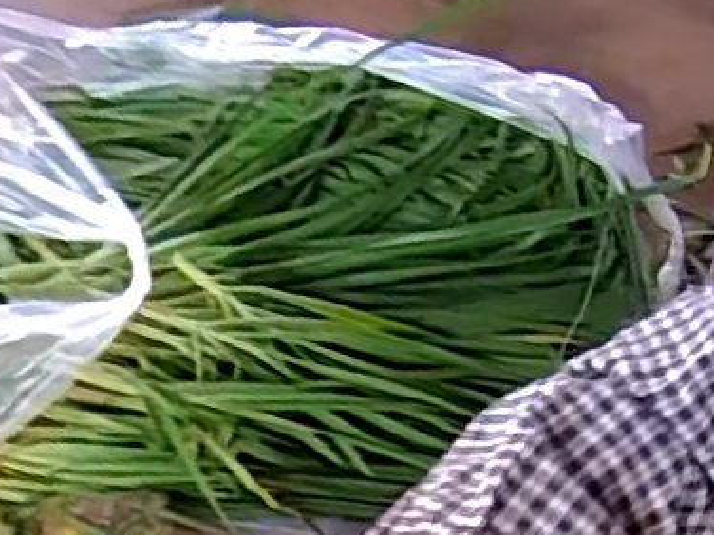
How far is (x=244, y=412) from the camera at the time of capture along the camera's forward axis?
0.63 m

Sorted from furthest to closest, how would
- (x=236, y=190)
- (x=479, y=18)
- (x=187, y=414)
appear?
1. (x=479, y=18)
2. (x=236, y=190)
3. (x=187, y=414)

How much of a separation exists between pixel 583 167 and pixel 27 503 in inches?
16.80

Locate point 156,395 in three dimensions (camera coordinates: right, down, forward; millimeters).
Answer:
(-106, 70, 616)

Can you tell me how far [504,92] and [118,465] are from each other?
0.37 m

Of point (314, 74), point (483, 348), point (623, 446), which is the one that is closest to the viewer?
point (623, 446)

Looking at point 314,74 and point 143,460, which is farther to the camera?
point 314,74

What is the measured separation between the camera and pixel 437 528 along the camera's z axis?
12.35 inches

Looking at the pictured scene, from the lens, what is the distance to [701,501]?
0.35 meters

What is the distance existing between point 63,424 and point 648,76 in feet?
3.46

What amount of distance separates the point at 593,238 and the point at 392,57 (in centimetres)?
21.0

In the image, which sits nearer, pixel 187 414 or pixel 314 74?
pixel 187 414

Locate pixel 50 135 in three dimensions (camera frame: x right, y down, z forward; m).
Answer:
(-0.192, -0.084, 0.752)

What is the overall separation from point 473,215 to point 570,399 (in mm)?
440

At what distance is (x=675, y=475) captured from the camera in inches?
13.28

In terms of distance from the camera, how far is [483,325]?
718mm

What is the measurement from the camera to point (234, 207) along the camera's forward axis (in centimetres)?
76.9

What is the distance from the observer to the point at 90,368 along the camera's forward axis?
0.61 meters

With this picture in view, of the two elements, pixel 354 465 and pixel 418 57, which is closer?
pixel 354 465

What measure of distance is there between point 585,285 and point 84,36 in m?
0.42

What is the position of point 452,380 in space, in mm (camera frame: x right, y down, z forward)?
(61, 71, 688)

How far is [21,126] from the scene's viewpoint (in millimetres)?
766

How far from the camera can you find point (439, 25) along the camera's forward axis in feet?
5.32
